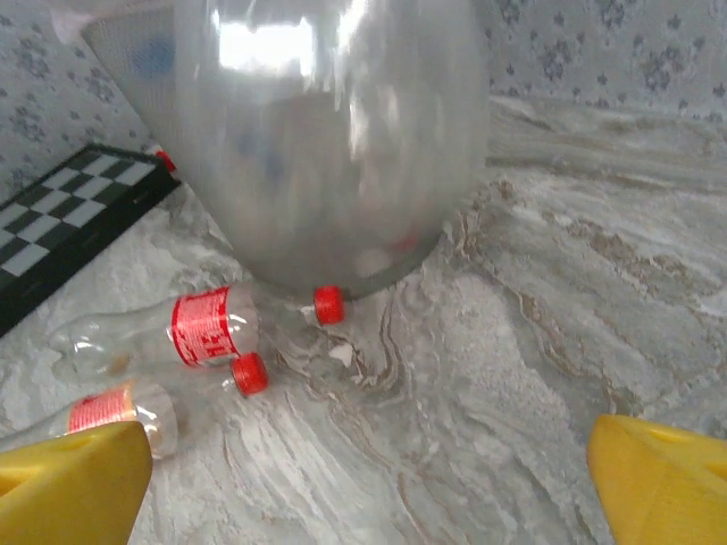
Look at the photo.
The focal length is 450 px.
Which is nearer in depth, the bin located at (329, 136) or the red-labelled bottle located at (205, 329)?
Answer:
bin
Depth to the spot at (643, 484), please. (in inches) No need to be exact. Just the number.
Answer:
3
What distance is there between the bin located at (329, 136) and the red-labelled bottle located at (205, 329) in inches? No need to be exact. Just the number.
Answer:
7
